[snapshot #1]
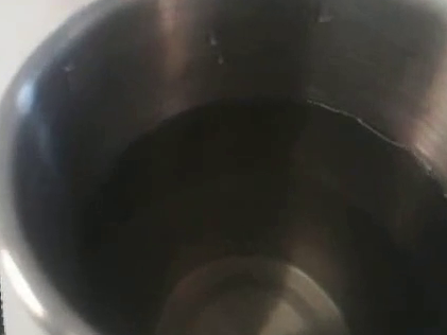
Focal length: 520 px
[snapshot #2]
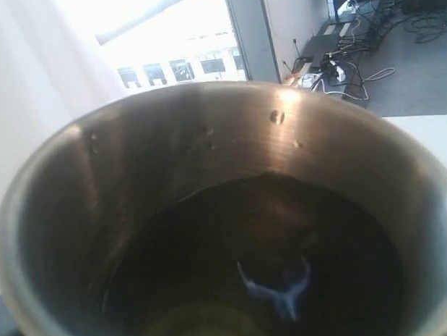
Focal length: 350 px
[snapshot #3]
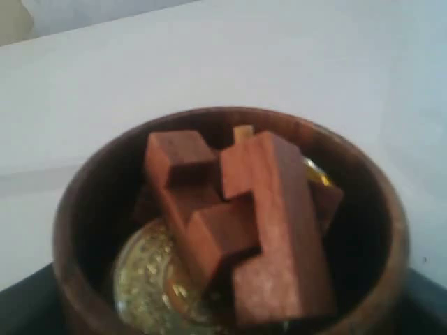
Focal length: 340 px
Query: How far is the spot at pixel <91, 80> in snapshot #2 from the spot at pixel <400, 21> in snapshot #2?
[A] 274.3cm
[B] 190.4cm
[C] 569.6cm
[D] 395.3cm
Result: A
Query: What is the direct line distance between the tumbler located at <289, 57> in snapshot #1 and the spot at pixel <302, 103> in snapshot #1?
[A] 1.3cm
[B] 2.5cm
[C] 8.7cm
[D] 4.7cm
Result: A
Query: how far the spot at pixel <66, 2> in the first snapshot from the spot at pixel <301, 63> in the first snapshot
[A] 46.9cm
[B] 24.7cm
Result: B
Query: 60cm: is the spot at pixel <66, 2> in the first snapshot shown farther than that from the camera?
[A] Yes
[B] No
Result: B
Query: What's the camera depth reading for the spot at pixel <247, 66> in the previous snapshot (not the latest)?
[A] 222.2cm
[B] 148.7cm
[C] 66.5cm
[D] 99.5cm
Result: A
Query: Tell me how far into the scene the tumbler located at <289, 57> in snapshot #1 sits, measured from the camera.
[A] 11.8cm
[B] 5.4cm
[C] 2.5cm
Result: A
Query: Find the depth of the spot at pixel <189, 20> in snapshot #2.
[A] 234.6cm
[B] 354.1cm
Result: A
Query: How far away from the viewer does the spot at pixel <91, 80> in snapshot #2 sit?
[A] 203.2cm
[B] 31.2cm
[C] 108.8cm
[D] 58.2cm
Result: D
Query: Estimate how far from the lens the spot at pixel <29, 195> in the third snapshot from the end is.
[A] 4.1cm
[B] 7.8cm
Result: B
